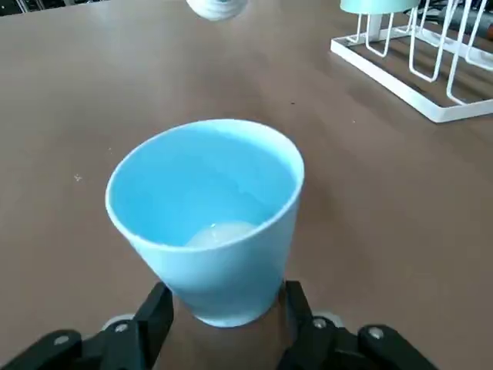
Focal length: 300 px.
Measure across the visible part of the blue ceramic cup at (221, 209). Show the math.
Actual span: about 7.1 cm
Endpoints: (154, 271), (293, 143)
Span in pixels = sqrt((293 - 154)^2 + (271 - 143)^2) = 189 px
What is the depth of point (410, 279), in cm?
16.4
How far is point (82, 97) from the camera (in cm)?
39.0
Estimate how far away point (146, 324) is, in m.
0.111
